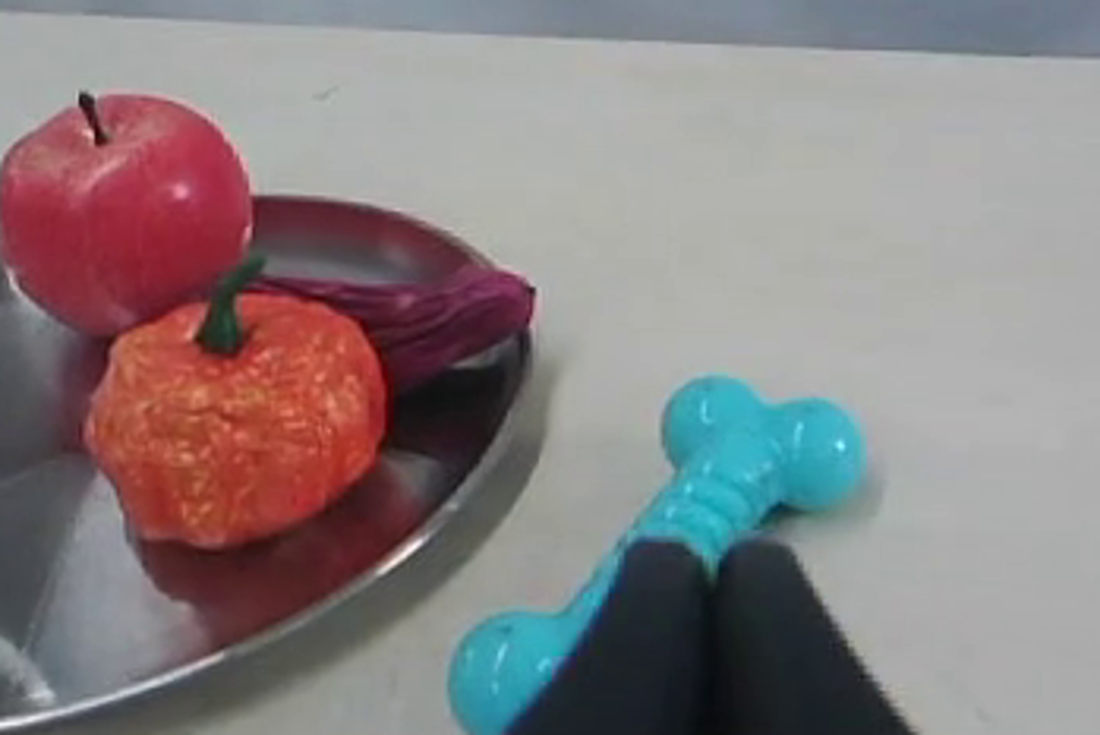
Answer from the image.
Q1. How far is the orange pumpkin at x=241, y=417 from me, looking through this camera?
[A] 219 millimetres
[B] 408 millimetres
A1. [B]

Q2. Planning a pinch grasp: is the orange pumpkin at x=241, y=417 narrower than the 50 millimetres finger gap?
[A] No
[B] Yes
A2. [A]

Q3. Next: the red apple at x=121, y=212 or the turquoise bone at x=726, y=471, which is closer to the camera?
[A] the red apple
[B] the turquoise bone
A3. [B]

